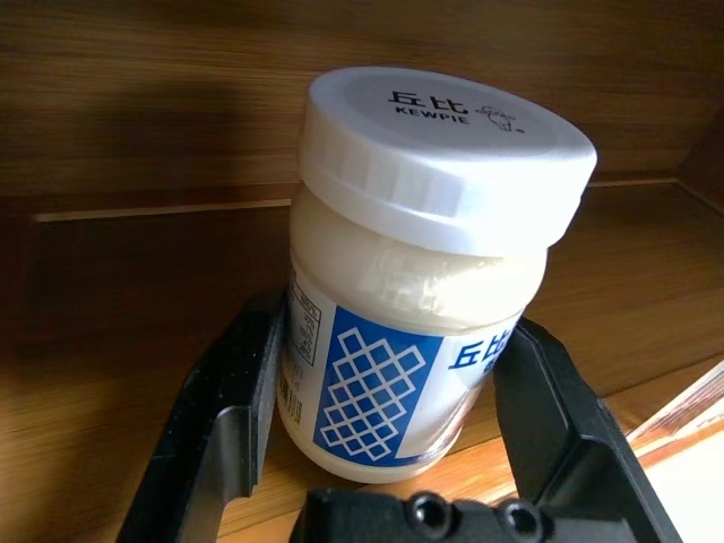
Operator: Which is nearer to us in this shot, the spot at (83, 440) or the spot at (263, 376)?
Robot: spot at (263, 376)
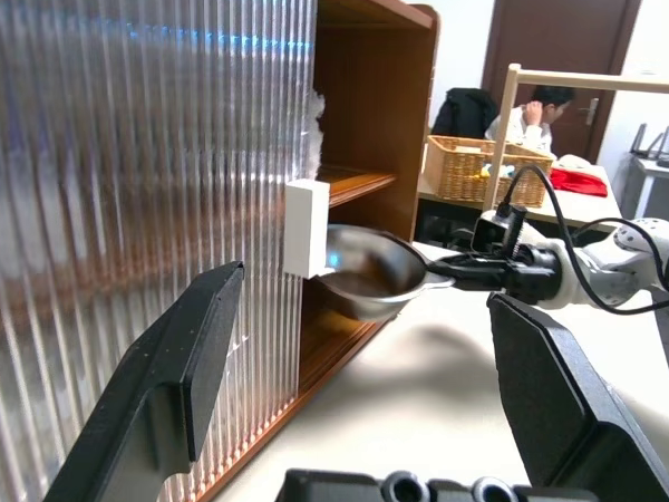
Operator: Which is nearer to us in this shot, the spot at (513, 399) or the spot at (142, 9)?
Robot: spot at (513, 399)
